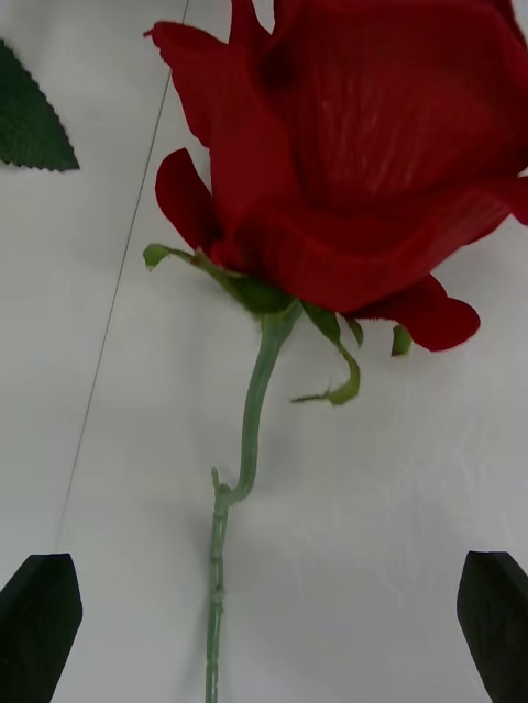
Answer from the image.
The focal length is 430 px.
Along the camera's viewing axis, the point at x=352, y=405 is 147 millimeters out.
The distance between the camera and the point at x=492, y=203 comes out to 61 millimeters.
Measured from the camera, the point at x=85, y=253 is 138 millimeters away.
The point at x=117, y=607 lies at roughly 194 millimeters from the camera.
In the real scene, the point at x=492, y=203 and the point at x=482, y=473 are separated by 119 millimeters, point to point.
